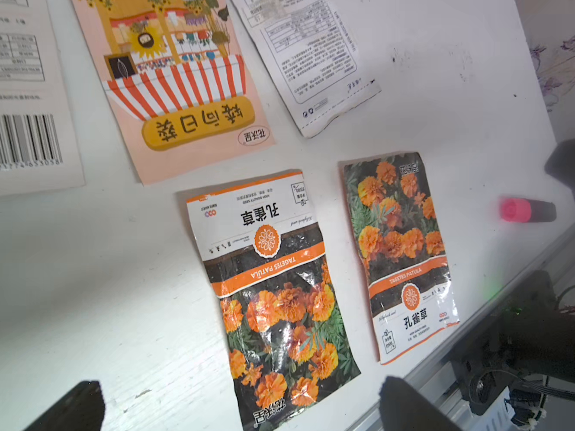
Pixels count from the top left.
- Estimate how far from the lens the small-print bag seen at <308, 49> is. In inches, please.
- 10.7 in
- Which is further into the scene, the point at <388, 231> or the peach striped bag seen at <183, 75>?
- The point at <388, 231>
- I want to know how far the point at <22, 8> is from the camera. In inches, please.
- 6.3 in
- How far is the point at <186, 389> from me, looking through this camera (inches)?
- 7.4 in
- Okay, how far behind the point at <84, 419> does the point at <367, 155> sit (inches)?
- 8.9 in
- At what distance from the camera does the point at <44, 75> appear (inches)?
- 6.4 in
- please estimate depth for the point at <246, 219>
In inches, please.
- 8.8 in
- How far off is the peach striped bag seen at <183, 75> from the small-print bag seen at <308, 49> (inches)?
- 4.7 in
